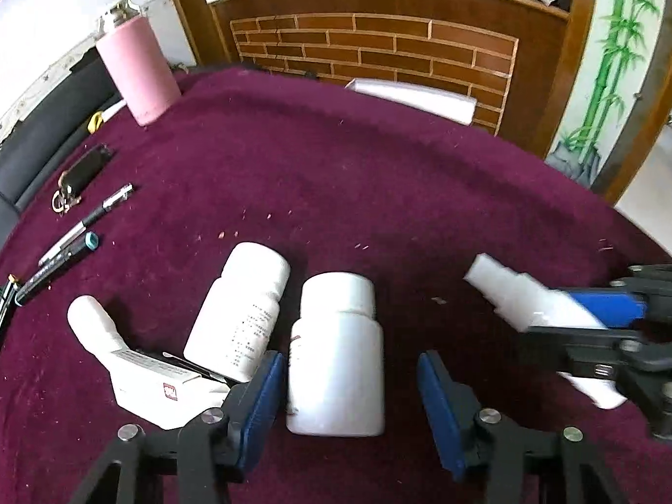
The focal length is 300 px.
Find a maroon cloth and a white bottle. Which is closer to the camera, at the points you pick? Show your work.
Maroon cloth: pixel (391, 193), depth: about 17.5 cm
White bottle: pixel (337, 387), depth: about 10.1 cm
Comparison: 10.1 < 17.5
Answer: white bottle
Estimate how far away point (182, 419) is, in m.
0.108
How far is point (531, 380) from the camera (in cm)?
11.7
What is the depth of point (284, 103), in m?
0.233
